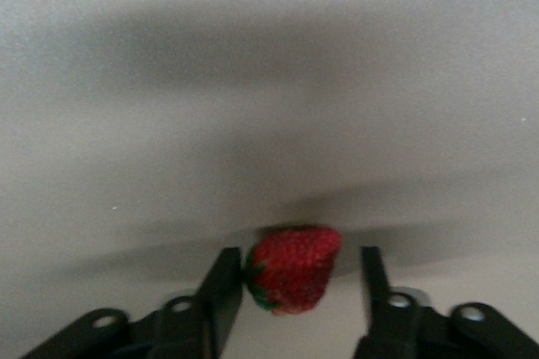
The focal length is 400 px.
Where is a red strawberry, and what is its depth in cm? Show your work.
Position in the image: (289, 266)
Opposite edges: (246, 270), (332, 270)
Apparent size = 332 − 246 = 86 px
Physical size ≈ 3.2 cm
Depth = focal length × physical size ÷ apparent size = 400 × 3.2 ÷ 86 = 14.9 cm
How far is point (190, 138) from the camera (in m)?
0.147
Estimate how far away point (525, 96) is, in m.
0.144
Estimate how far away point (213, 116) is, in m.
0.144
